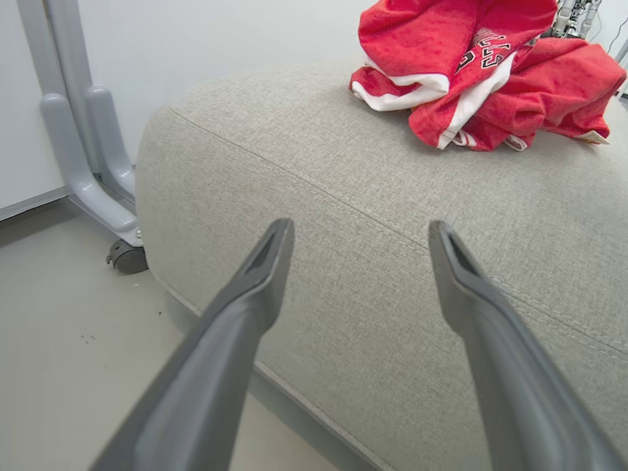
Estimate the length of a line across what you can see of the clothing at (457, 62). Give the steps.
True size ≈ 22.4 cm
Endpoints: (366, 62), (613, 62)
Apparent size = 613 − 366 = 247 px
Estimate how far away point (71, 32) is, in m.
0.485
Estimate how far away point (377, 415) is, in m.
0.264
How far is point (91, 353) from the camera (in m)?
0.433
